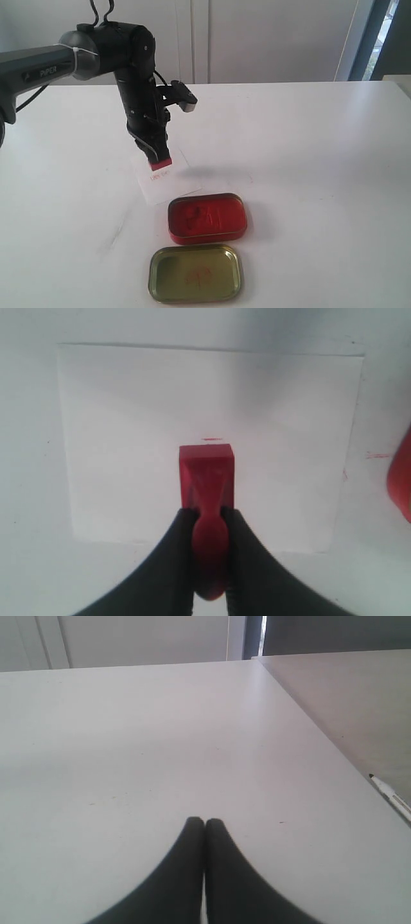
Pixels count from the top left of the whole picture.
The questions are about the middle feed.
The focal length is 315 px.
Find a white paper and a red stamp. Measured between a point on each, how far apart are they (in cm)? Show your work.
White paper: pixel (116, 436), depth ≈ 16.6 cm
Red stamp: pixel (206, 465), depth ≈ 10.9 cm
Gap in the image plane ≈ 4.8 cm
Depth gap = 16.6 - 10.9 = 5.7 cm
Distance = sqrt(gap in the image plane^2 + depth gap^2) = sqrt(4.8^2 + 5.7^2) = 7.5 cm
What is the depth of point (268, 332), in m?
0.149
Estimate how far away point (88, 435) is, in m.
0.167
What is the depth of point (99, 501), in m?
0.177
